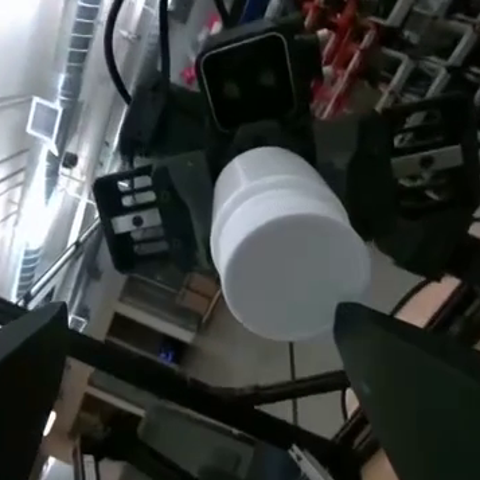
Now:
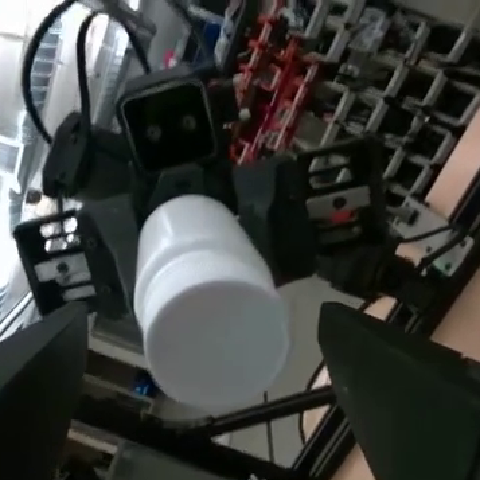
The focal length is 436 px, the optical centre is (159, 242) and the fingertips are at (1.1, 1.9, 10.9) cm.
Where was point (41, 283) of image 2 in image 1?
[116, 235]
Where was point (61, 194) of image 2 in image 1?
[136, 151]
